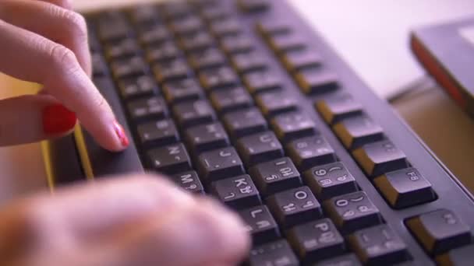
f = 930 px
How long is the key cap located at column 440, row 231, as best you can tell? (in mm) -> 18 mm
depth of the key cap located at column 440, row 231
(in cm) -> 25.6 cm
